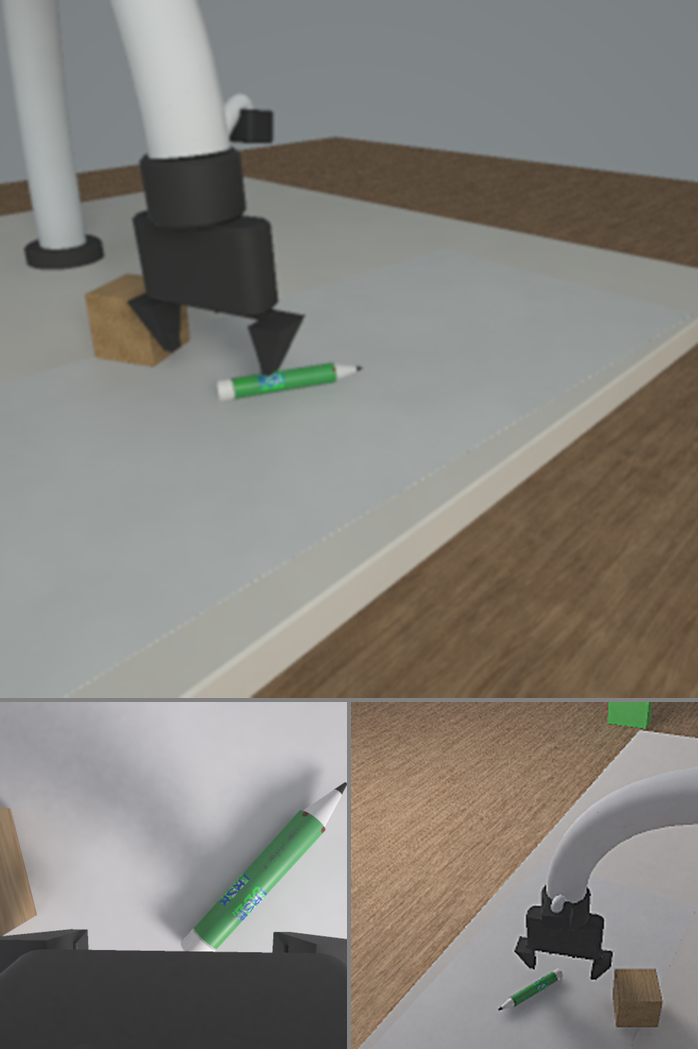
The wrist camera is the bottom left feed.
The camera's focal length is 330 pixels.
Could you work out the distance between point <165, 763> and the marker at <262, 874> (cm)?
7.5 centimetres

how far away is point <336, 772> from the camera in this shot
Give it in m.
0.171 metres

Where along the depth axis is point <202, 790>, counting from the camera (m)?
0.172 metres

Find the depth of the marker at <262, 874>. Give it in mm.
161 millimetres

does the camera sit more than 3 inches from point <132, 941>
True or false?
true

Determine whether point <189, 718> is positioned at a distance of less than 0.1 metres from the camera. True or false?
false

